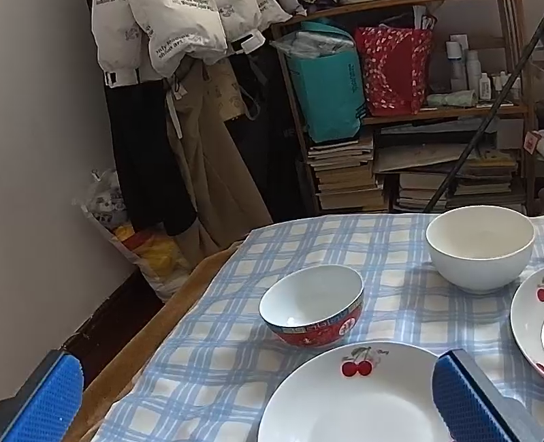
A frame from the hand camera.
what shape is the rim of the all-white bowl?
round
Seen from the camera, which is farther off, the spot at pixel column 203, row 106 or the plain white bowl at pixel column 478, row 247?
spot at pixel column 203, row 106
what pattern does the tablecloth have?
blue and white plaid
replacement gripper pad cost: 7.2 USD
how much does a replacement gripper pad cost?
7.2 USD
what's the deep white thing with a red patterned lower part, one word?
bowl
